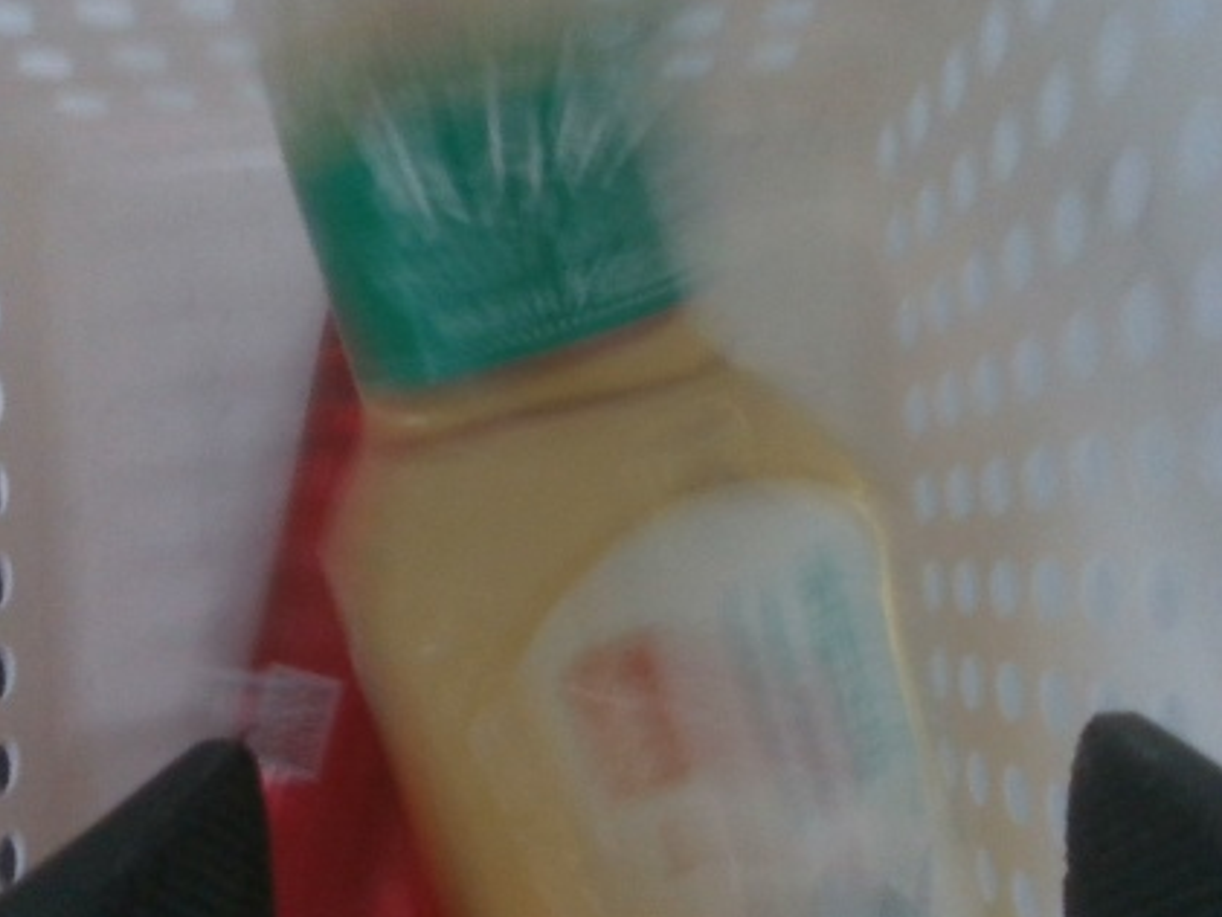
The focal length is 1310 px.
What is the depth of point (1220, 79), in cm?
27.0
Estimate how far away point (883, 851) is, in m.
0.217
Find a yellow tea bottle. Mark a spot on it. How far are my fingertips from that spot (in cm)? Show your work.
Where the fingertips would meet: at (677, 813), depth ≈ 11.9 cm
Yellow tea bottle: at (611, 549), depth ≈ 21.3 cm
Ahead = object depth − fingertip depth = 21.3 − 11.9 = 9.4 cm
Right of the fingertips ≈ -0.8 cm
Down from the fingertips ≈ -2.0 cm
Straight-line distance = √(ahead² + right² + down²) = √(9.4² + (-0.8)² + (-2.0)²) = 9.6 cm
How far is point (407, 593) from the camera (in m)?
0.213
